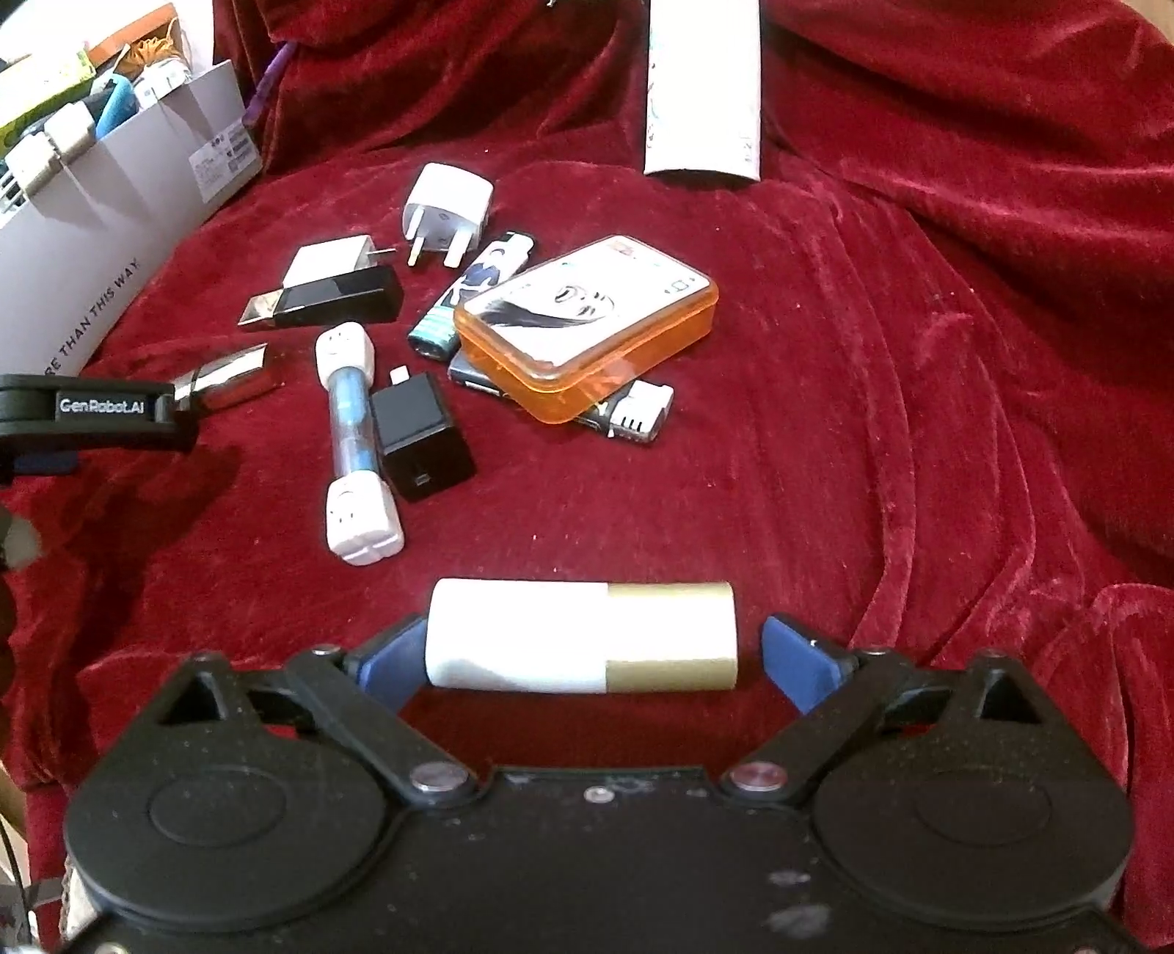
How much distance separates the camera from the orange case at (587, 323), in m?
0.168
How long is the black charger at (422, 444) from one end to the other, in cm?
3.8
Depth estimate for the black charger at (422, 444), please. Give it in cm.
15.8
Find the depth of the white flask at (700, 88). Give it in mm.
227
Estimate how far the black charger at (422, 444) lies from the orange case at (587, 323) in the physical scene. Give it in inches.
2.5
